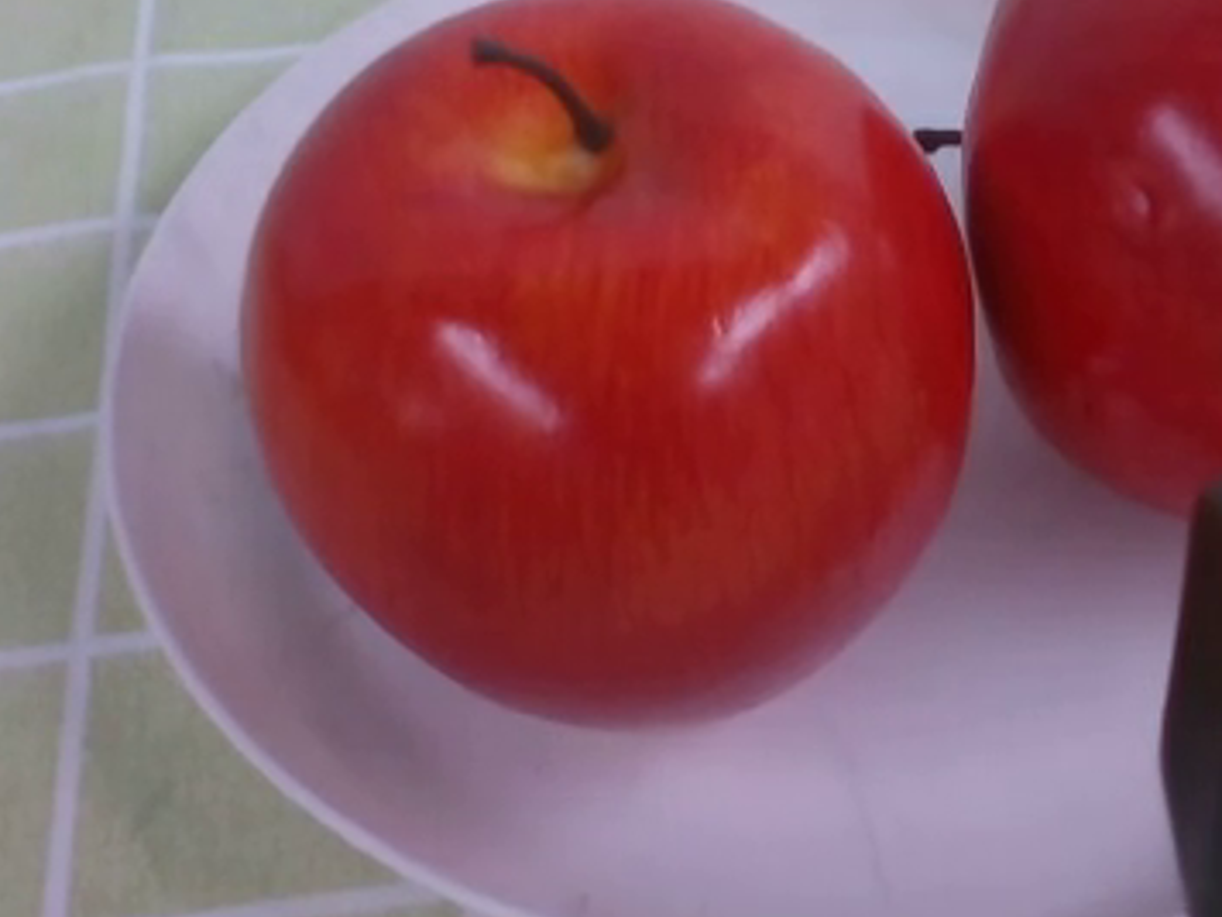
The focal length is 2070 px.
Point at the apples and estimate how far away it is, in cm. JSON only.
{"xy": [602, 338], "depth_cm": 19.9}
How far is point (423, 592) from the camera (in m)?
0.210
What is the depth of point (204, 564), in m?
0.257
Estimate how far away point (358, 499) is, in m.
0.210
